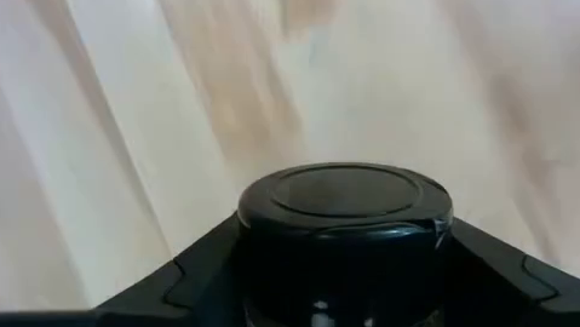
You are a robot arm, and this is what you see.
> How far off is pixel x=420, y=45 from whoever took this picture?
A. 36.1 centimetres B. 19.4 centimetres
B
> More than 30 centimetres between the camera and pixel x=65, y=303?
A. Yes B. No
B
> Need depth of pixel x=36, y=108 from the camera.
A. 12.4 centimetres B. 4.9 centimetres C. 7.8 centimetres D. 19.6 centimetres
D
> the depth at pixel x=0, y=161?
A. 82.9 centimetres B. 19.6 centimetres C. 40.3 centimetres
B
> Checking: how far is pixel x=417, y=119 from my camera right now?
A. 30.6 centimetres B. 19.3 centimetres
B
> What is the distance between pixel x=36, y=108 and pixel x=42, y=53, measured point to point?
2.7 centimetres
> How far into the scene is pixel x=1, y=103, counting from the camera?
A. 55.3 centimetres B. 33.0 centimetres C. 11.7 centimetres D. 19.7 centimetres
D
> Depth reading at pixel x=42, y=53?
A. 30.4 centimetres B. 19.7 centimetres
B
